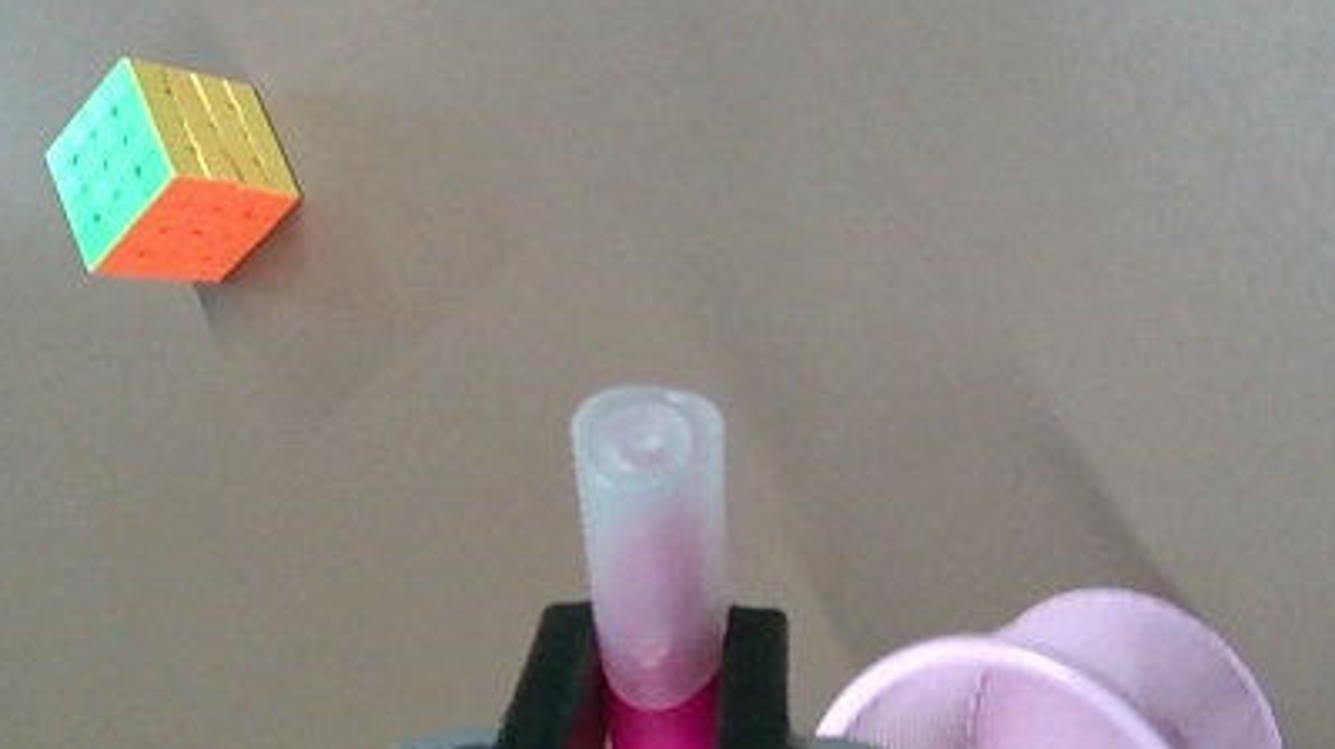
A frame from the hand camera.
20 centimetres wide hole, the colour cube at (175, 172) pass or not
yes

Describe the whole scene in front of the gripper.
Black gripper fingers hold a bright pink object with a translucent, whitish cap above a plain greyish-brown surface. A multicoloured puzzle cube sits at the upper left, and a light pink object with rounded rims is partly visible at the lower right. Soft shadows fall across the surface.

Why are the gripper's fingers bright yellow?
They aren't yellow; they're black.

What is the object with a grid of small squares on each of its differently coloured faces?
It is a puzzle cube, like a Rubik's cube.

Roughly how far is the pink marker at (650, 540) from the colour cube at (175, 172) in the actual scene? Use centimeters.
38.5

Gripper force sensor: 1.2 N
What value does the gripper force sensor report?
The gripper force sensor reports 1.2 N.

